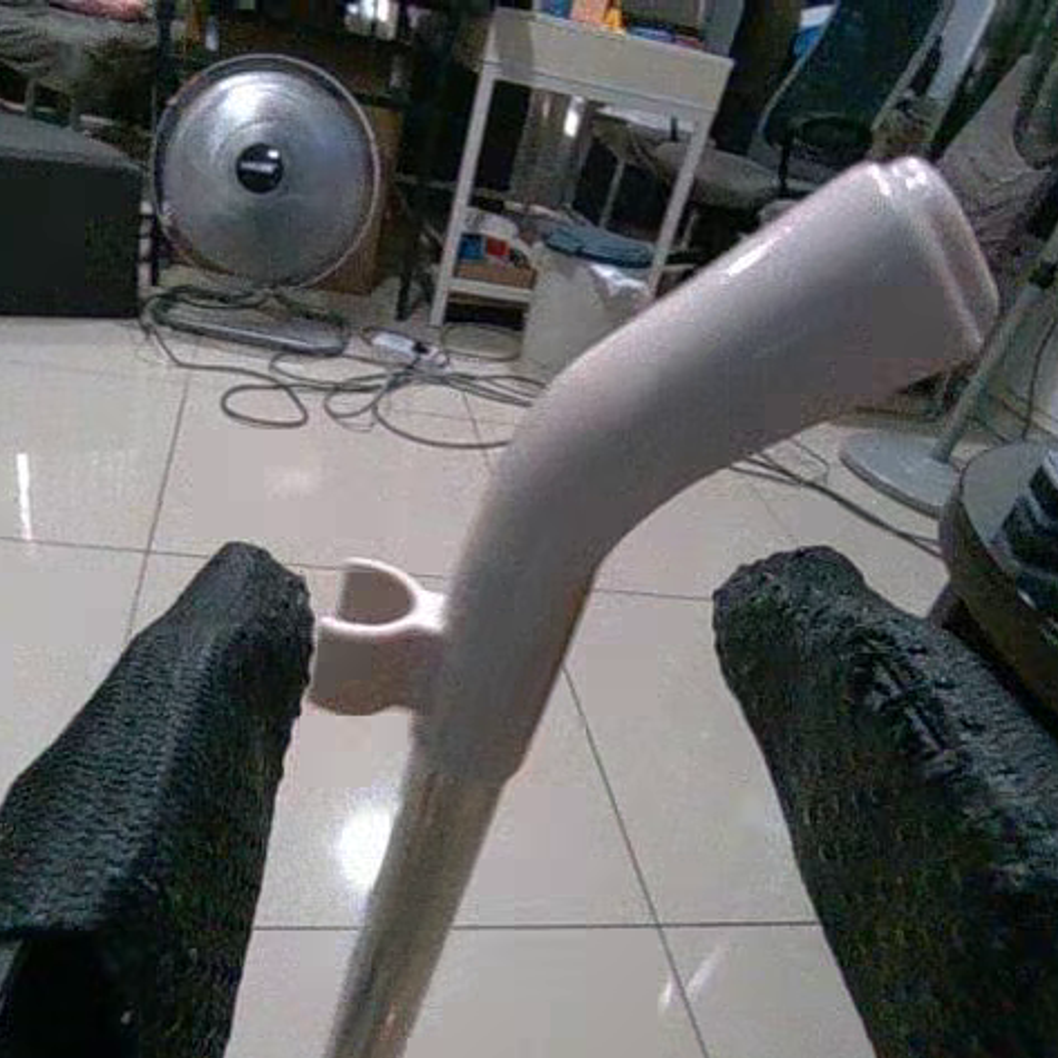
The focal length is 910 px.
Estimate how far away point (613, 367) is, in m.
0.103
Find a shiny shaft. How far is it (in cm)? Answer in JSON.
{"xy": [439, 828], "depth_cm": 14.2}
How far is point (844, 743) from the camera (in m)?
0.077
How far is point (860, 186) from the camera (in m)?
0.090
